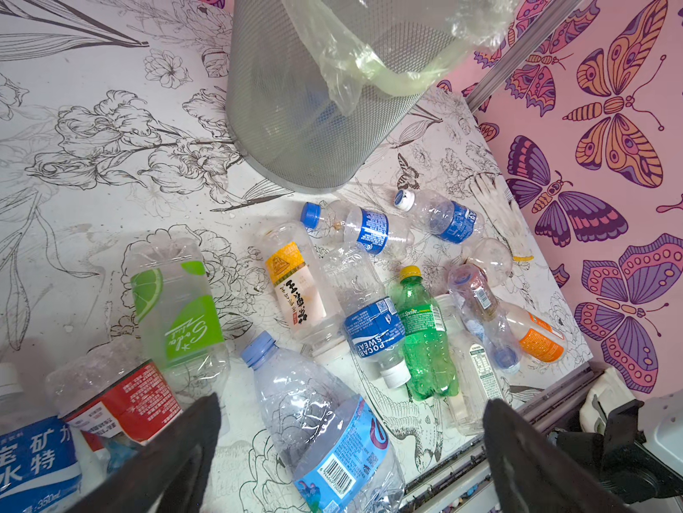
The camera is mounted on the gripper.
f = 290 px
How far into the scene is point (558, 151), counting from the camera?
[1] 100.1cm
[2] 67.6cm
2
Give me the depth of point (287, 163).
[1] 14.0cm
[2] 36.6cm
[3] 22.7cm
2
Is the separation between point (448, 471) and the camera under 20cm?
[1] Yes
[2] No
2
